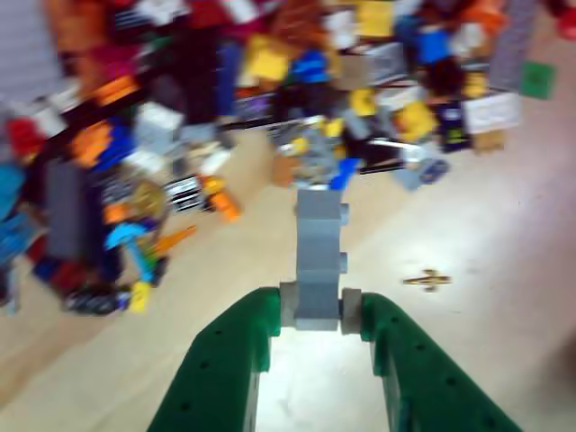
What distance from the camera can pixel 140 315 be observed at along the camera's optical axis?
0.223 metres

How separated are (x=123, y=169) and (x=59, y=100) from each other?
0.051 meters

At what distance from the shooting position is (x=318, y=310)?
4.42 inches

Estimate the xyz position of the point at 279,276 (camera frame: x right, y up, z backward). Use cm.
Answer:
(-0.5, -3.9, -21.8)

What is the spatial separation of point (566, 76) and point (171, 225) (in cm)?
28.0

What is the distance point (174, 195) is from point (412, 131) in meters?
0.158

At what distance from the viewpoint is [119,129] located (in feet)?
0.604

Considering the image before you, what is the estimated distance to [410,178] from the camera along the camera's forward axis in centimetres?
21.4

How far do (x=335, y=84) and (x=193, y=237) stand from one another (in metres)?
0.136

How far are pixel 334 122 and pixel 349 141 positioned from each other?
16 millimetres

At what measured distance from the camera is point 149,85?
18.0cm

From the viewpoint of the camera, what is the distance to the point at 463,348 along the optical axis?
235mm

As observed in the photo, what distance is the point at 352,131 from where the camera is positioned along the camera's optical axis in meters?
0.198

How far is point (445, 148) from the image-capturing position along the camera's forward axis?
0.687ft

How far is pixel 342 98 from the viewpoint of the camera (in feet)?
0.629

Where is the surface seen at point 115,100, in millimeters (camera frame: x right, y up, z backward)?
(-99, 70, -182)

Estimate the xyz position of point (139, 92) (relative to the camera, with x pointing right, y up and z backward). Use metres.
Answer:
(-0.085, 0.074, -0.181)

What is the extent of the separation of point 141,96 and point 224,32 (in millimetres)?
60
